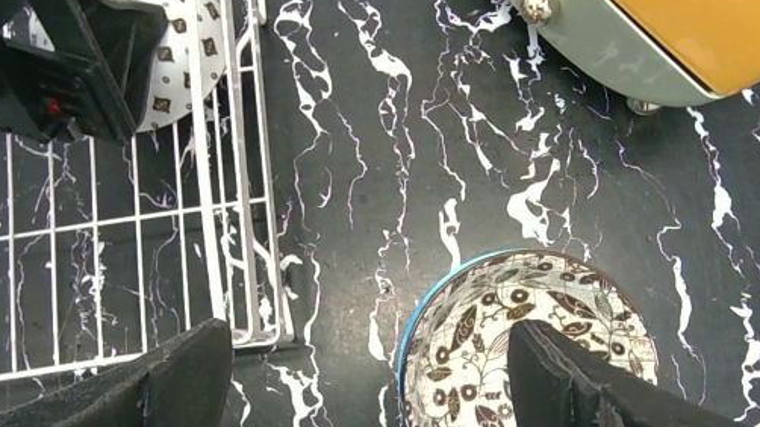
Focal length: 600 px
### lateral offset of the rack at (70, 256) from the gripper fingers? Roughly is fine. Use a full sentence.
The TCP must translate sideways to align with the rack at (70, 256), by 21 cm to the left.

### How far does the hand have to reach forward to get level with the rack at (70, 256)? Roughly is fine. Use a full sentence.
For the fingertips to be even with the rack at (70, 256), the arm must advance 18 cm.

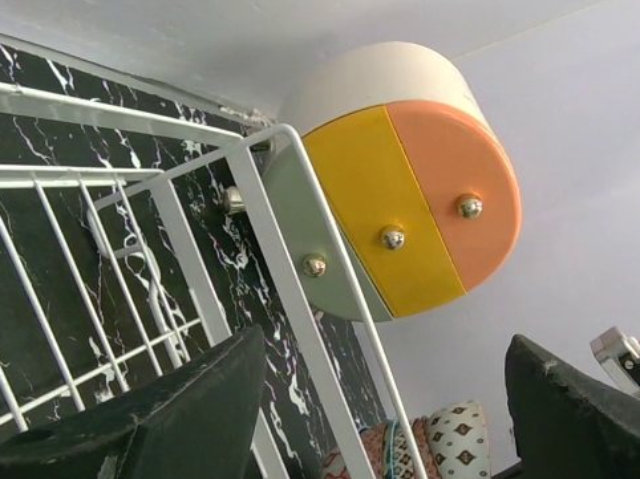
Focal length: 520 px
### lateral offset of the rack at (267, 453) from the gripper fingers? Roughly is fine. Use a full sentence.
The TCP must translate sideways to align with the rack at (267, 453), by 7 cm to the left.

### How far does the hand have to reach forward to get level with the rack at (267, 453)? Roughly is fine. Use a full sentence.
For the fingertips to be even with the rack at (267, 453), the arm must advance 4 cm.

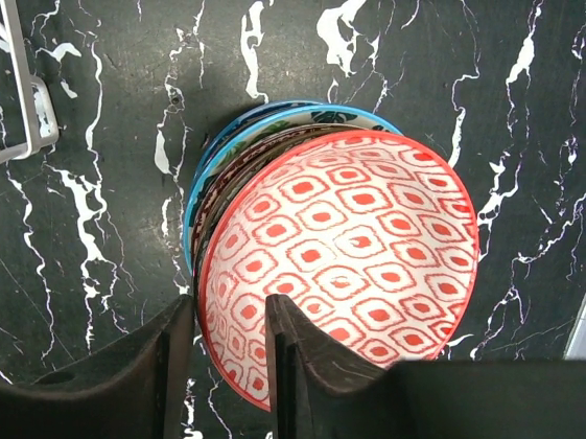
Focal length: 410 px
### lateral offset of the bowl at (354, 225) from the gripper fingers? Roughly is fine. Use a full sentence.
The TCP must translate sideways to align with the bowl at (354, 225), by 6 cm to the right.

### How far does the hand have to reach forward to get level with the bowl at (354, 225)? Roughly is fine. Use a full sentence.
For the fingertips to be even with the bowl at (354, 225), the arm must advance 5 cm.

